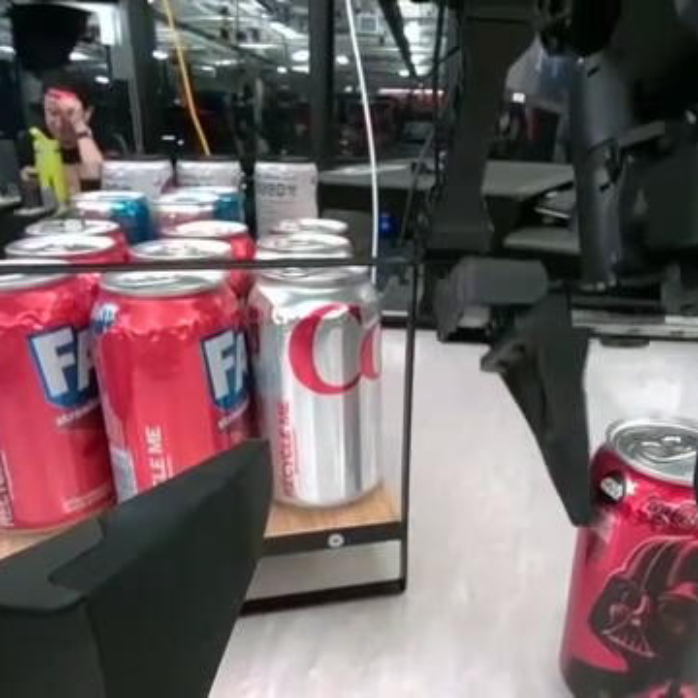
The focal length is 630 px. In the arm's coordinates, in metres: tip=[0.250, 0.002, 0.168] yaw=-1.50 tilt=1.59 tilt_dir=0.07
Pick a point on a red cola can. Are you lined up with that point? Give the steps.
Red cola can: at (646, 623)
Where the gripper would land if lowered vertically: below the image
Offset right in the image ≈ 0.080 m
Offset up in the image ≈ 0.093 m
Image right, in the arm's axes = (cos(yaw), sin(yaw)) = (cos(-1.50), sin(-1.50)) = (0.071, -0.997)
Image up, in the arm's axes = (-sin(yaw), cos(yaw)) = (0.997, 0.071)
Move = offset right × image right + offset up × image up = 0.080 × (0.071, -0.997) + 0.093 × (0.997, 0.071) = (0.098, -0.073) m
New position = tip + move = (0.250, 0.002) + (0.098, -0.073) = (0.348, -0.071) m
Distance to move = √(0.098² + (-0.073)²) = 0.122 m
Lined up (within 0.02 m)? 0.122 ≥ 0.02, so no
